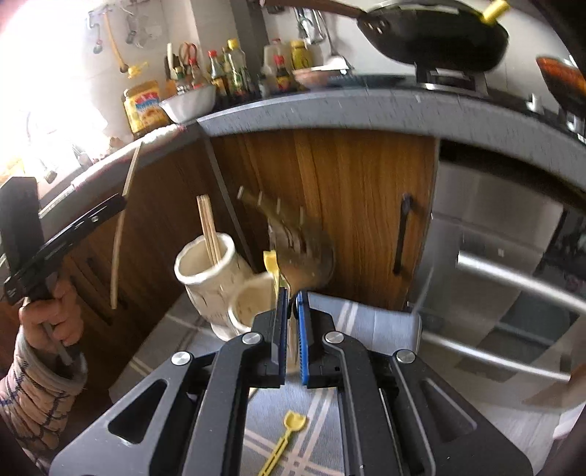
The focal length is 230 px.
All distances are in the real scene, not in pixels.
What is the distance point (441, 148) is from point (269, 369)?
0.943 feet

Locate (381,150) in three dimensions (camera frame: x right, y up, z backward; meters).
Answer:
(0.118, 0.116, -0.258)

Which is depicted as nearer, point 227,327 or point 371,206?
point 227,327

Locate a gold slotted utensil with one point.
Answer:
(293, 242)

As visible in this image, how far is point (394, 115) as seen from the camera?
7.71 inches

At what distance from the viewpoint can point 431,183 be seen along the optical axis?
239 millimetres

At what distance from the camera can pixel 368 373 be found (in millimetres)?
59

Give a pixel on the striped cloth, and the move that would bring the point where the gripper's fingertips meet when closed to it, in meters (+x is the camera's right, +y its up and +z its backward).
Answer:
(352, 319), offset (0.091, -0.081, -0.183)

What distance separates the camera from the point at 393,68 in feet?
1.777

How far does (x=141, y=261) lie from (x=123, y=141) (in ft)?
1.871

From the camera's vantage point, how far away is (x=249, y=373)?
67 millimetres

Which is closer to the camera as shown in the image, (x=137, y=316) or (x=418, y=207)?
(x=418, y=207)

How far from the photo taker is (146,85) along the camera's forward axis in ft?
1.835

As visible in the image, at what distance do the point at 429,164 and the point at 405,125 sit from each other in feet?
0.211

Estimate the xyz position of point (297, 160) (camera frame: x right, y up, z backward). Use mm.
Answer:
(13, 131, -357)

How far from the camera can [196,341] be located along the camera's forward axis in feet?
1.077

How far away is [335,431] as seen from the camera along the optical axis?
0.191 m

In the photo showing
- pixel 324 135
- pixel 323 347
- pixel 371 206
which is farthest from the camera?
pixel 371 206

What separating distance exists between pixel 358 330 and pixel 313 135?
0.958 feet
